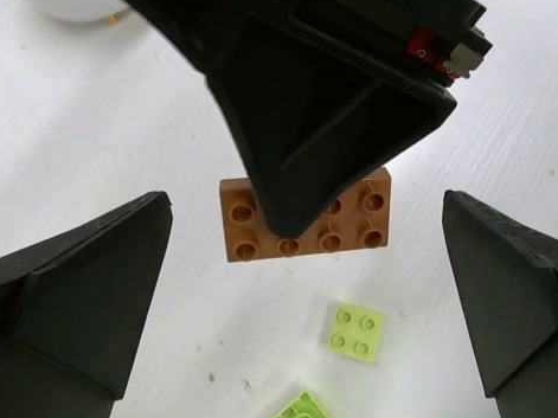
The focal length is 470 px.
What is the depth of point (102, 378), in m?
0.105
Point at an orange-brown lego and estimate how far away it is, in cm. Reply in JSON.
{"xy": [356, 222], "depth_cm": 17.1}
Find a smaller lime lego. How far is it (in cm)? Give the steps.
Pixel: (356, 333)
Endpoints: (350, 356), (361, 308)
Size in pixels = √((361 − 350)² + (356 − 308)²) = 49 px
Physical size ≈ 3.2 cm
Depth = focal length × physical size ÷ size in pixels = 470 × 3.2 ÷ 49 = 30.7 cm
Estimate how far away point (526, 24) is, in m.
0.370
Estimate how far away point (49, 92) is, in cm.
41.8
